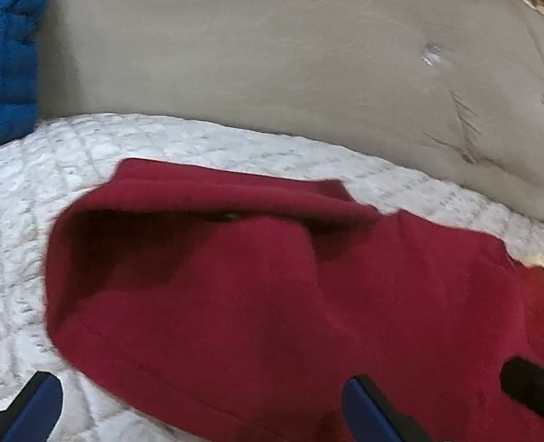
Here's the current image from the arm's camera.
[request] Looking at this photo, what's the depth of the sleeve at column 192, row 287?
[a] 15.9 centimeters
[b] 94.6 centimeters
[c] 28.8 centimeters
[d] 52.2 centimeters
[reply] [a] 15.9 centimeters
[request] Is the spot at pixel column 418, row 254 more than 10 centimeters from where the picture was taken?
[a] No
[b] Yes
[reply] [b] Yes
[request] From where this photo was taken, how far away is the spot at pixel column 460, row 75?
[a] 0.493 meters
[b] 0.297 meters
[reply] [b] 0.297 meters
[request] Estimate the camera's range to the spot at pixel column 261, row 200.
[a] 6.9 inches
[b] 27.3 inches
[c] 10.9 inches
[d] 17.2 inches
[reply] [a] 6.9 inches
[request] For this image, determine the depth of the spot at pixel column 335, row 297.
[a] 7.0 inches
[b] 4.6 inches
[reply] [a] 7.0 inches
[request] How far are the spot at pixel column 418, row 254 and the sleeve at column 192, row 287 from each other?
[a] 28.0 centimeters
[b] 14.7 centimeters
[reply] [b] 14.7 centimeters
